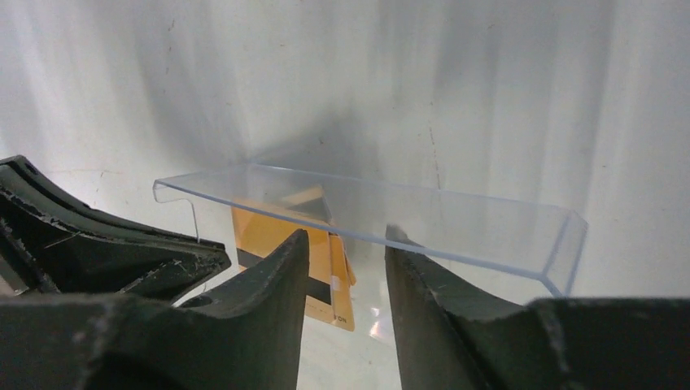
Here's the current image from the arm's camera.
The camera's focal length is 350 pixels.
Relative to the spot at pixel column 185, row 316, the spot at pixel column 320, row 179 is further back by 178 mm.
The spot at pixel column 521, row 167 appears at a camera distance of 169 mm.
From the lens, the spot at pixel column 131, row 263 is about 187 mm away.
The distance between the lens and the spot at pixel column 63, row 290 is 166 mm.
